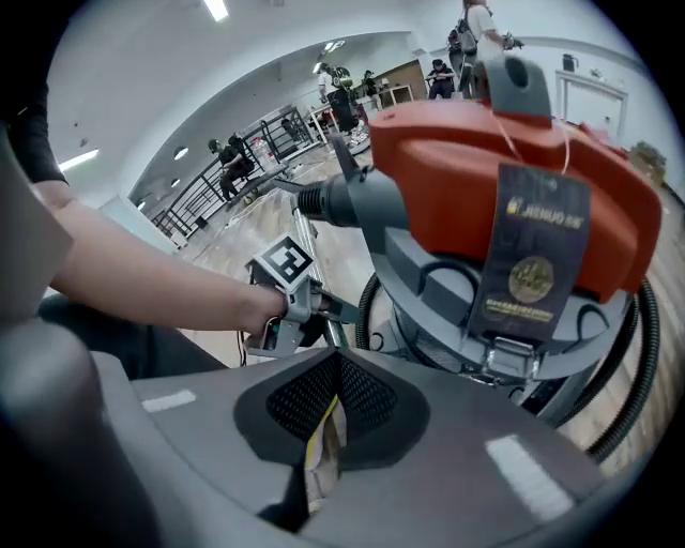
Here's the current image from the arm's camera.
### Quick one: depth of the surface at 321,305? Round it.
Maybe 8 in.

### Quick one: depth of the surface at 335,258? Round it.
Maybe 26 in.

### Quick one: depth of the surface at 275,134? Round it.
Maybe 115 in.

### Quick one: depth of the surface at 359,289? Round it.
Maybe 21 in.

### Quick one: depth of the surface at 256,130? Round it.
Maybe 101 in.

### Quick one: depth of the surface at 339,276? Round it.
Maybe 23 in.

